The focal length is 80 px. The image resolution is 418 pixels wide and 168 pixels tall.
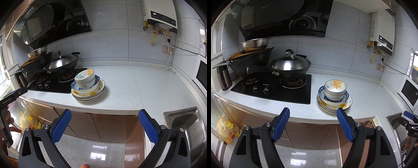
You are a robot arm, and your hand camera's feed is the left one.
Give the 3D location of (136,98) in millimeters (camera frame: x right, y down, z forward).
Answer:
(192, 64, 418)

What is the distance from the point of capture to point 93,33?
0.654 metres

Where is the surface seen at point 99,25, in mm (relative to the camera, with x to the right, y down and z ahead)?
(-30, -601, 599)

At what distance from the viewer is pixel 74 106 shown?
40.7cm

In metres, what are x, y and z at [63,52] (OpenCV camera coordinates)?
(-0.481, -0.417, 0.810)

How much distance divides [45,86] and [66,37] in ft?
1.892

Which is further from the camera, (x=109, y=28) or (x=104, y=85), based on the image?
(x=109, y=28)

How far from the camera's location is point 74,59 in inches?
22.99

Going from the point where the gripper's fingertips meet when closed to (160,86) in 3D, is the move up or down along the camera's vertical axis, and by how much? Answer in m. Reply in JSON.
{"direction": "up", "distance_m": 0.041}

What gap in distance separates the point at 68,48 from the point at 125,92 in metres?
0.785

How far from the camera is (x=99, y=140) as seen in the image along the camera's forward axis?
2.774 feet

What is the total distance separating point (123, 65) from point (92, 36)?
45.2 centimetres

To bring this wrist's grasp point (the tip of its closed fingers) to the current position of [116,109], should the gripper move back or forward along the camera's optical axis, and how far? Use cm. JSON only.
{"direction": "forward", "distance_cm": 24.3}

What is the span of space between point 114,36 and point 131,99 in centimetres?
61.4

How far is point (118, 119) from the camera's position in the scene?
1.431 ft

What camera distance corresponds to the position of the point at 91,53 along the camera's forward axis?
31.43 inches

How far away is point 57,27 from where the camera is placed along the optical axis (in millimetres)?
552

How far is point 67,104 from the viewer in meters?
0.419

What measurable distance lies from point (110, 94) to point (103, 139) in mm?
666

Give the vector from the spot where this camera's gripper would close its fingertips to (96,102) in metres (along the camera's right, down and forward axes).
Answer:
(-0.037, 0.044, 0.293)

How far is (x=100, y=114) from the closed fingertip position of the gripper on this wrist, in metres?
0.329

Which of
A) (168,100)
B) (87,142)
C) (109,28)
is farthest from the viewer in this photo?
(87,142)

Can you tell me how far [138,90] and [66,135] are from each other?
1200 mm

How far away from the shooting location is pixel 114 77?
62.2 cm

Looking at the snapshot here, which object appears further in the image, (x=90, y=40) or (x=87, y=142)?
(x=87, y=142)

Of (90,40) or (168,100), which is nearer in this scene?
(168,100)

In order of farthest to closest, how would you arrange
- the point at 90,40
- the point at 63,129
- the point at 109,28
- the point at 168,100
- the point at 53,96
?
the point at 90,40, the point at 109,28, the point at 53,96, the point at 168,100, the point at 63,129
